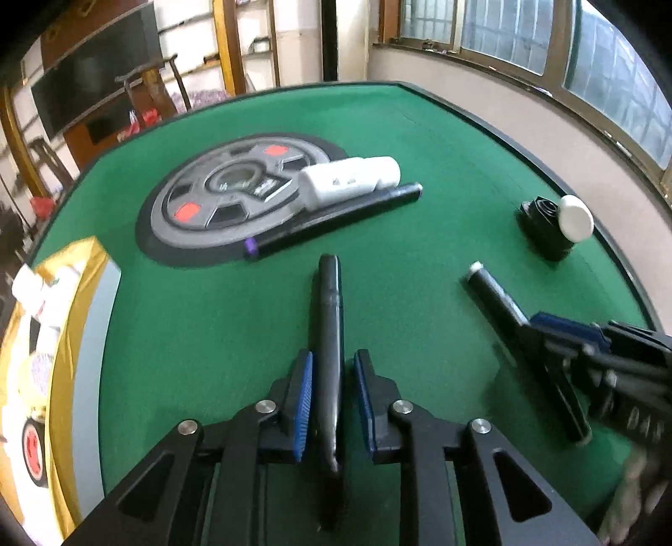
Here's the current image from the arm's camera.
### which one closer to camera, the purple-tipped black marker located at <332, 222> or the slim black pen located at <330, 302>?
the slim black pen

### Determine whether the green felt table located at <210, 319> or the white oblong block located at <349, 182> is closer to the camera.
the green felt table

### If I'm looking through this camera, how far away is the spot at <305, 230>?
17.1 cm

